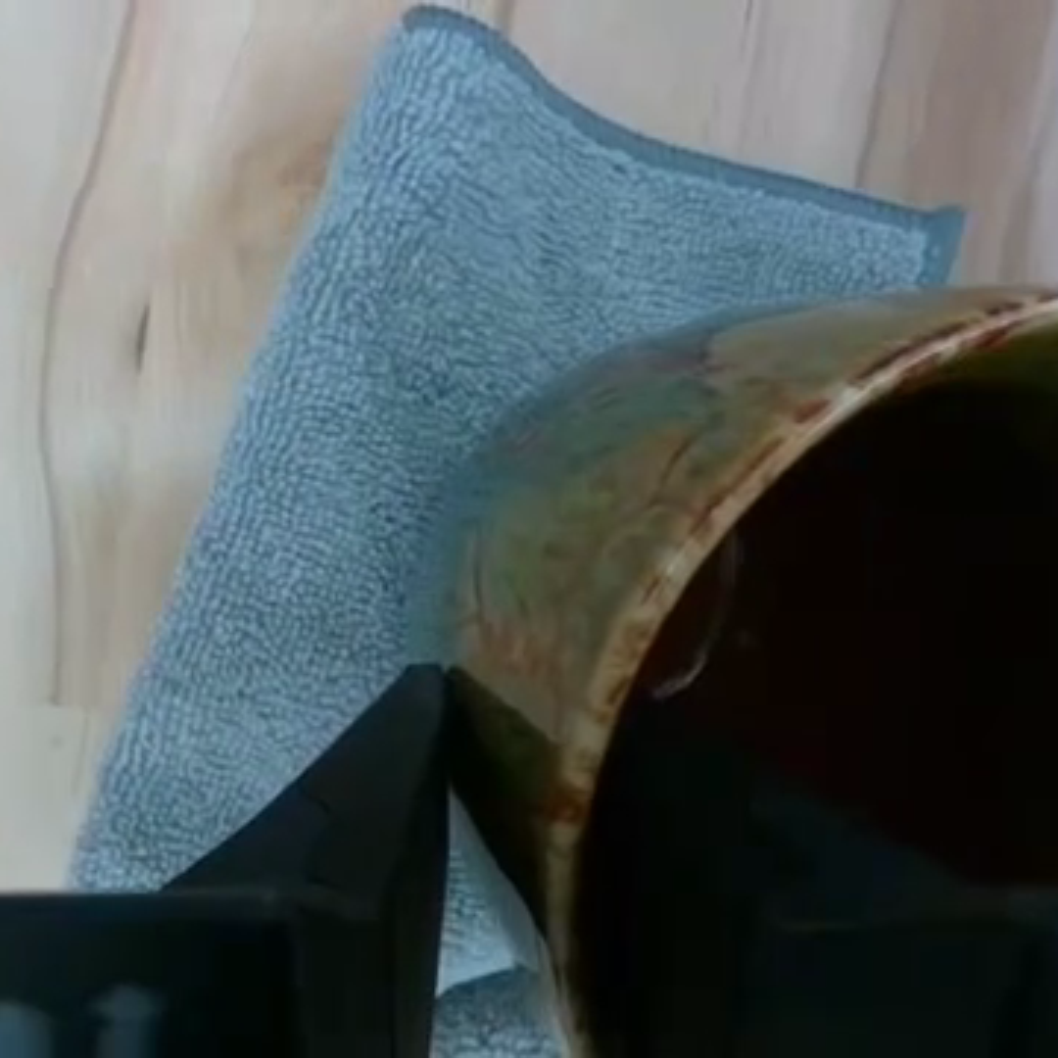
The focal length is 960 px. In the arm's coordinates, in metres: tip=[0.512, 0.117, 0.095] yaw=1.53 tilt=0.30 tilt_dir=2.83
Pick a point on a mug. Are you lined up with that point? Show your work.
Mug: pixel (921, 527)
Where the gripper would land: (500, 704)
Error right in the picture ~ 0.074 m
Error up in the picture ~ 0.018 m
Picture right, in the arm's axes = (cos(yaw), sin(yaw)) = (cos(1.53), sin(1.53)) = (0.041, 0.999)
Picture up, in the arm's axes = (-sin(yaw), cos(yaw)) = (-0.999, 0.041)
Move = error right * picture right + error up * picture up = 0.074 * (0.041, 0.999) + 0.018 * (-0.999, 0.041) = (-0.015, 0.075) m
Target = tip + move = (0.512, 0.117) + (-0.015, 0.075) = (0.497, 0.192) m
Length of the move = sqrt((-0.015)**2 + 0.075**2) = 0.076 m
Lined up (within 0.02 m)? 0.076 >= 0.02, so no
